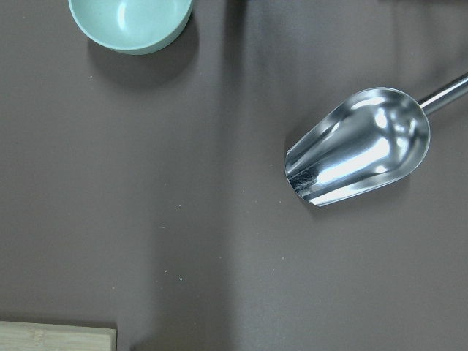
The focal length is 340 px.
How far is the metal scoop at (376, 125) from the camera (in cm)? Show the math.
True size ≈ 10.1 cm
Endpoints: (364, 90), (397, 181)
Size in the image = √((397 - 364)² + (181 - 90)²) = 97 px
Depth = focal length × true size / size in the image = 340 × 10.1 / 97 = 35.4 cm
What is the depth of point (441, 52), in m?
0.383
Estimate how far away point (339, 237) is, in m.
0.378
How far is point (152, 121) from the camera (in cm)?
40.0
